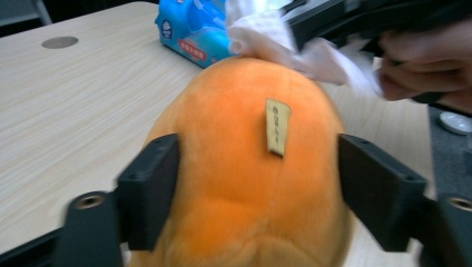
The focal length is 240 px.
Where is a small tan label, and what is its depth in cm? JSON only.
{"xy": [276, 127], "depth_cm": 8.3}
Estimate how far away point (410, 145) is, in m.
0.244
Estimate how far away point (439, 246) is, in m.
0.058
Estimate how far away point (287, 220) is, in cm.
7.7
